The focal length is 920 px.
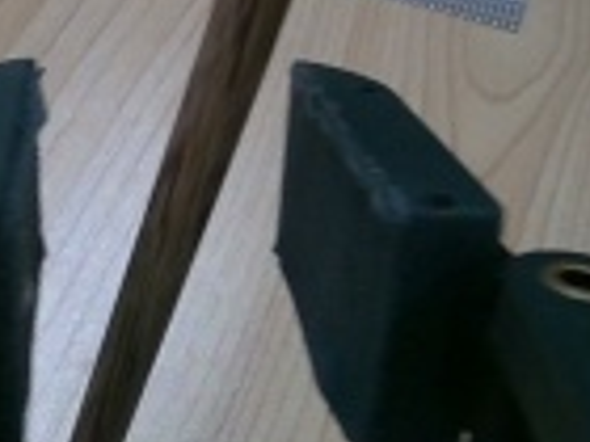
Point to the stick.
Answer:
(246, 27)

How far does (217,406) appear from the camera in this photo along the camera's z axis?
173 mm

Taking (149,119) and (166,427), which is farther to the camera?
(149,119)

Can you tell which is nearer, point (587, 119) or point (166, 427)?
point (166, 427)

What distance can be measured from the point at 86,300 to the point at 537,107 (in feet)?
0.375

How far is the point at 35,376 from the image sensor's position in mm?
170

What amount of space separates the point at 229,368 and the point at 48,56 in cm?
9.1

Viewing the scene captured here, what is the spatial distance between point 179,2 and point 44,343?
100 millimetres

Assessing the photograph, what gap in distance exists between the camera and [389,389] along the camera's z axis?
85 millimetres

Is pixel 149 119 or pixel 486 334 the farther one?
pixel 149 119

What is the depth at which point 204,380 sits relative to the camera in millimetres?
175

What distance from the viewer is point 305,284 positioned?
0.337 feet

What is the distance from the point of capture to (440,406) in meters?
0.087

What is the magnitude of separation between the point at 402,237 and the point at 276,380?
103mm

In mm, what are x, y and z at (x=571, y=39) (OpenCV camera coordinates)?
(66, -45, 239)

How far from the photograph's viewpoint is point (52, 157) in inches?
7.83

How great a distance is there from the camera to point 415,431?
0.287ft

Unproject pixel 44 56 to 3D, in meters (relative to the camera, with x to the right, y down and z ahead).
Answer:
(-0.061, -0.040, 0.215)
